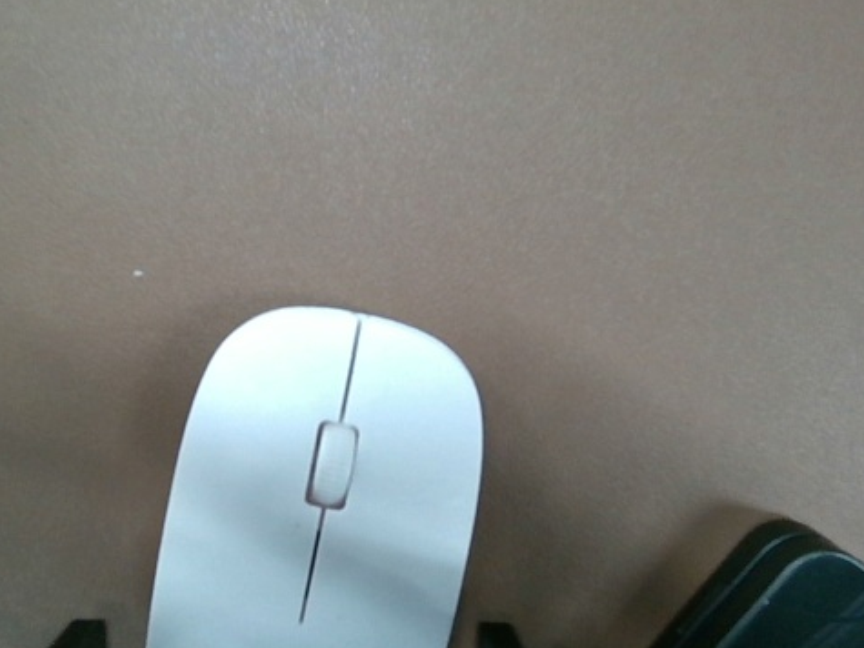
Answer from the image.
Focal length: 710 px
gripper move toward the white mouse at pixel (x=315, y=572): Right: 0.006 metres; up: 0.027 metres; back: 0.026 metres
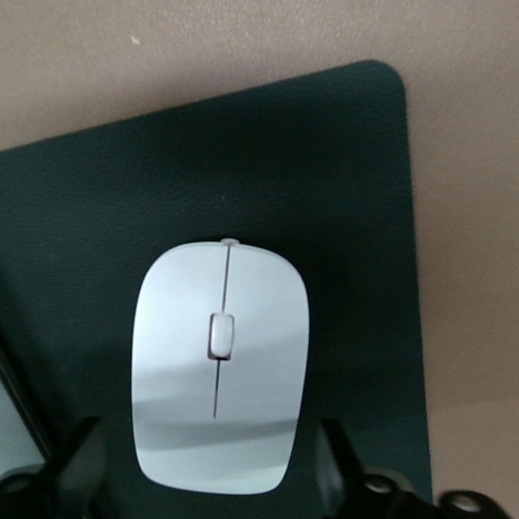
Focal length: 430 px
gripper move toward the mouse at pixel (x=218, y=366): Right: 0.003 metres; up: 0.029 metres; back: 0.009 metres
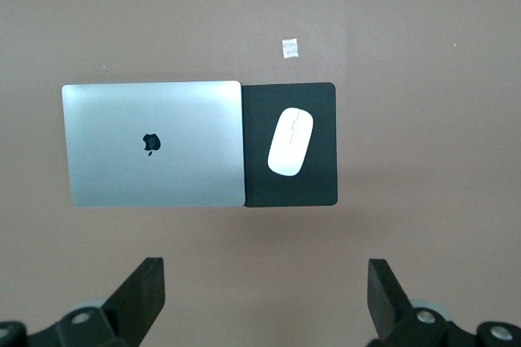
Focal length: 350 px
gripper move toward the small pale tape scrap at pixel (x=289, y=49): Right: 0.012 metres; up: 0.167 metres; forward: 0.414 metres
